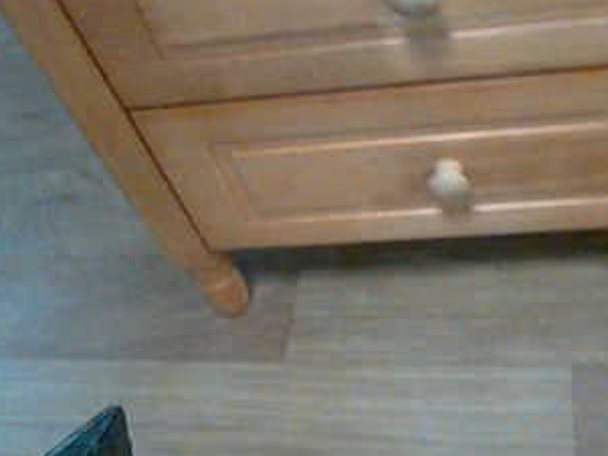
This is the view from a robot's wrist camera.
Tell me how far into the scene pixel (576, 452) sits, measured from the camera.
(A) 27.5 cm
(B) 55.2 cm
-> (B) 55.2 cm
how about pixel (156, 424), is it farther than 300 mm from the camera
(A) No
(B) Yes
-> (B) Yes
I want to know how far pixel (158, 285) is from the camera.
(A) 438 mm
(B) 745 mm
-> (B) 745 mm
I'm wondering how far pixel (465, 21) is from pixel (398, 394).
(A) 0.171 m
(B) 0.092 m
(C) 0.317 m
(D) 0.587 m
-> (C) 0.317 m
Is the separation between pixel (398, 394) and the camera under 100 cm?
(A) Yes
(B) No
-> (A) Yes
